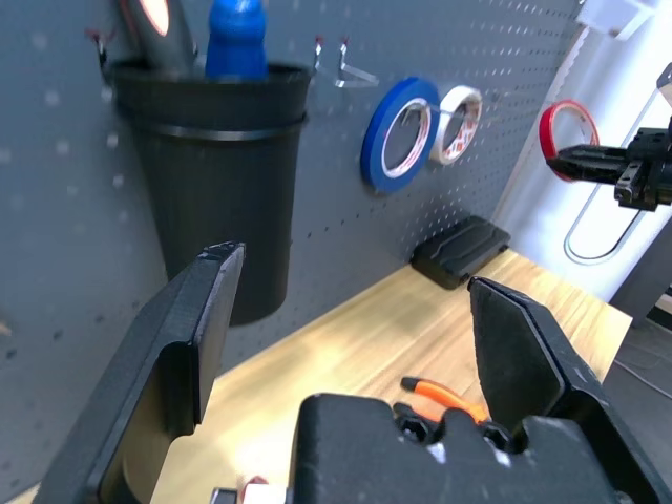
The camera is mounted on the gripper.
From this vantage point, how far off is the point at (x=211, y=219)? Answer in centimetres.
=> Approx. 16.8 centimetres.
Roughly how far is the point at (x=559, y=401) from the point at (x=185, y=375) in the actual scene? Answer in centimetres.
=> Approx. 7.4 centimetres.
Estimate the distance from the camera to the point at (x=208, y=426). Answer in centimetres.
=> Approx. 38.4 centimetres.
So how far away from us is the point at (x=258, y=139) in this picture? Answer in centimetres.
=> Approx. 15.4 centimetres.
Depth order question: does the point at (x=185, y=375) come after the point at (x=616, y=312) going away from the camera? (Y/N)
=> N.
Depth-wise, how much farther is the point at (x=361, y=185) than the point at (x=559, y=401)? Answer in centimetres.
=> Approx. 33.7 centimetres.
